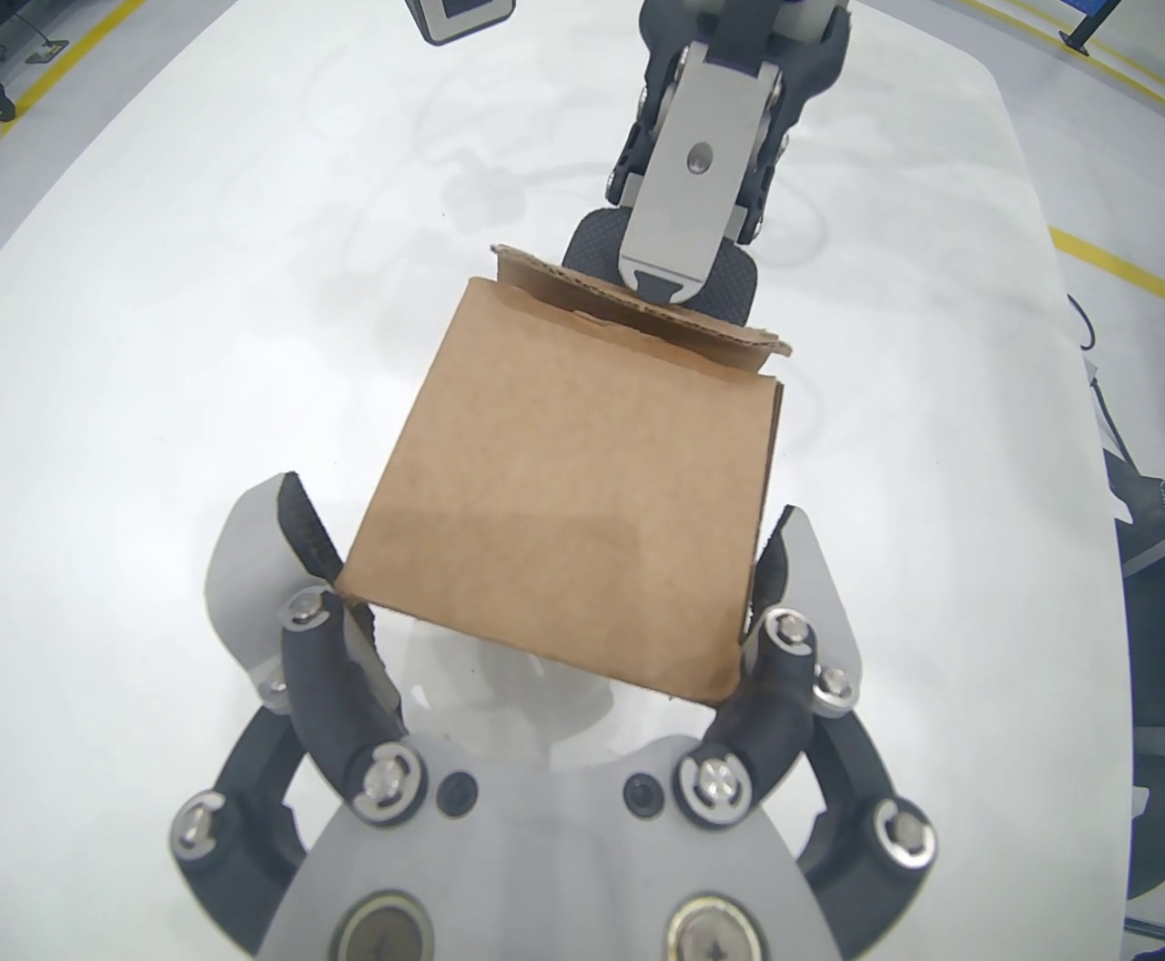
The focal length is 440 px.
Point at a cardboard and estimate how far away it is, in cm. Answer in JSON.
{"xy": [568, 501], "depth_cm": 9.0}
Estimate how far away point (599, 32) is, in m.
0.278
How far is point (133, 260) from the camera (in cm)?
18.7
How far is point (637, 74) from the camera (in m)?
0.268
